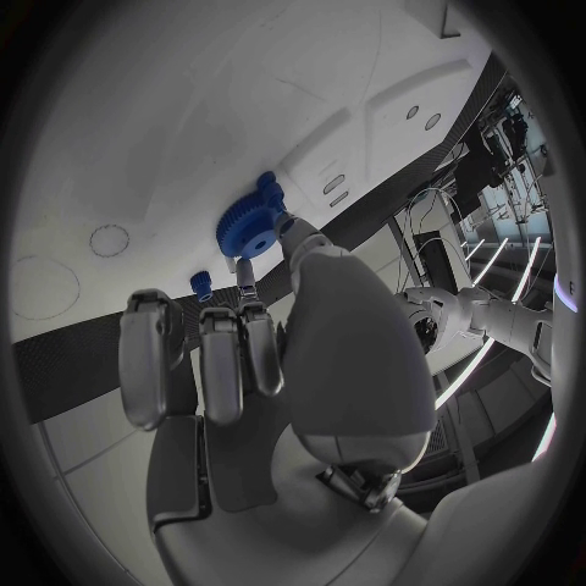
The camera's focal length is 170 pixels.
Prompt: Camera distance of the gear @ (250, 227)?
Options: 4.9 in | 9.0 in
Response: 4.9 in

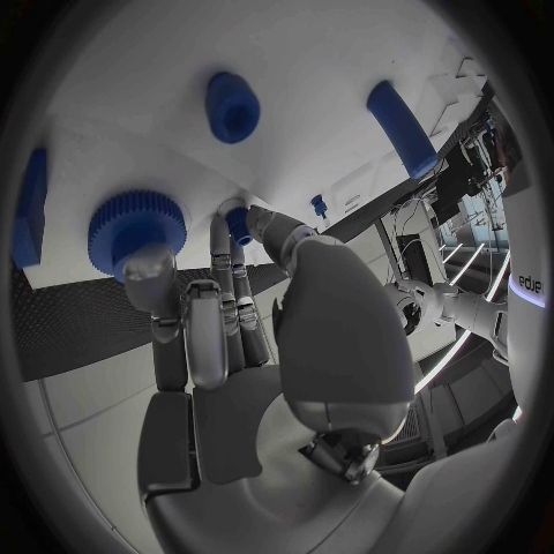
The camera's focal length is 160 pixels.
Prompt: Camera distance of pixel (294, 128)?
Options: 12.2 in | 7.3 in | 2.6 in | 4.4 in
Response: 2.6 in

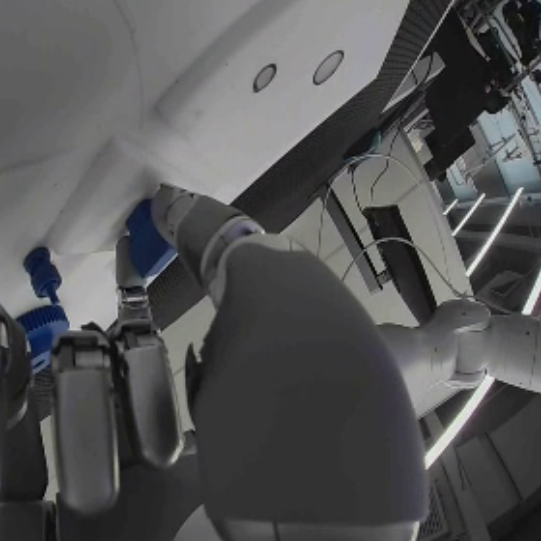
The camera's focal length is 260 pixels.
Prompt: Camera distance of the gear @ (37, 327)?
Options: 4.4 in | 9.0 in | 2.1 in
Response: 4.4 in

